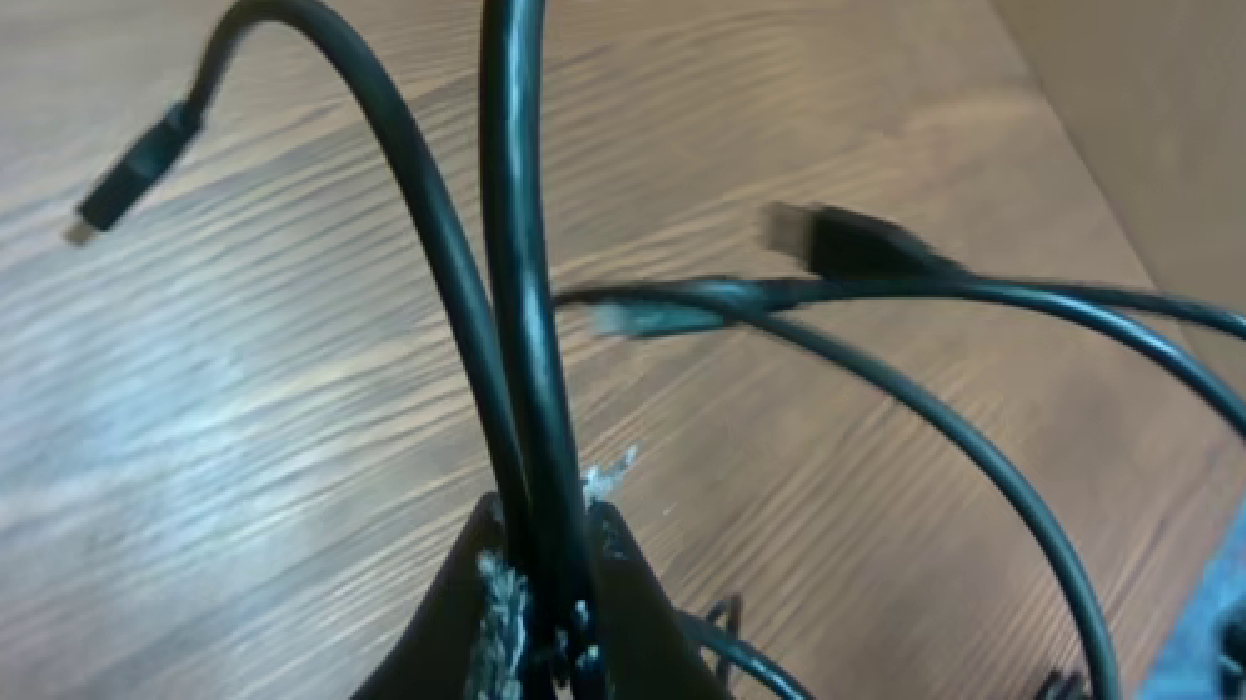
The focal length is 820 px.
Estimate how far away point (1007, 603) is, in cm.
52.2
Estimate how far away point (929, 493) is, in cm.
52.2
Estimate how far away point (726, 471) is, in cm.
45.2
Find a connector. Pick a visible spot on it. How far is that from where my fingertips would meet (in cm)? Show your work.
Where the fingertips would meet: pixel (557, 538), depth ~ 9.5 cm
Connector: pixel (153, 151), depth ~ 35.0 cm
Ahead = object depth - fingertip depth = 35.0 - 9.5 = 25.5 cm
Right of the fingertips ~ -17.7 cm
Down from the fingertips ~ -7.7 cm
Total distance = sqrt(ahead**2 + right**2 + down**2) = sqrt(25.5**2 + (-17.7)**2 + (-7.7)**2) = 32.0 cm
